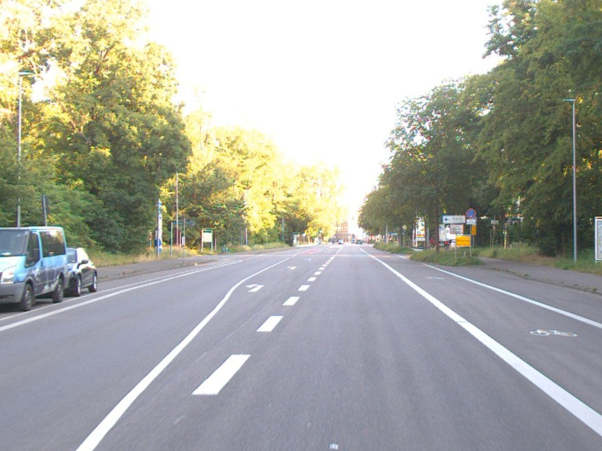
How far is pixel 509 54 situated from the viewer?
188ft

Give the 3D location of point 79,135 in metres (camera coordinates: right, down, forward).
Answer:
(-16.04, -6.21, 65.19)

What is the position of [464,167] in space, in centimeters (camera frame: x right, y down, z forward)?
(1107, -372, 5872)

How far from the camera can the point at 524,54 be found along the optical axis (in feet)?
160

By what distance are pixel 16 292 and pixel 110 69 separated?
46.8 meters

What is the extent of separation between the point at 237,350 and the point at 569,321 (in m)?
7.78

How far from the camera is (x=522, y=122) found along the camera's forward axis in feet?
169

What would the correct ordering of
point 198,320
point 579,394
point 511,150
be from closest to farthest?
point 579,394 < point 198,320 < point 511,150

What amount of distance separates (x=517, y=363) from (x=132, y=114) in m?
53.5

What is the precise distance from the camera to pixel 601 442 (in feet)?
21.9

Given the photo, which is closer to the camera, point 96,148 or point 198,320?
point 198,320

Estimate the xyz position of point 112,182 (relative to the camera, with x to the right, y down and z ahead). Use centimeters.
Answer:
(-1306, -283, 6222)

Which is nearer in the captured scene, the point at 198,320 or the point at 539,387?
the point at 539,387

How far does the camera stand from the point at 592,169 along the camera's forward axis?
48.8m

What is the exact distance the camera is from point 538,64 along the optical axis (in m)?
55.6

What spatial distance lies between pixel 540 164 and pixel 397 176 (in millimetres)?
14087

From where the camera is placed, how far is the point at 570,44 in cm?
3576

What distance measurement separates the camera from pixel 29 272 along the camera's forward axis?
21.4 meters

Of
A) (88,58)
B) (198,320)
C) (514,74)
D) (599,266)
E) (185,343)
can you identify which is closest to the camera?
(185,343)

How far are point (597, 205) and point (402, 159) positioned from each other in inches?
660

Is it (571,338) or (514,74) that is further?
(514,74)

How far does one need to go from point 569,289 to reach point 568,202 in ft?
71.8

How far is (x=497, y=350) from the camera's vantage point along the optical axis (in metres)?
12.0
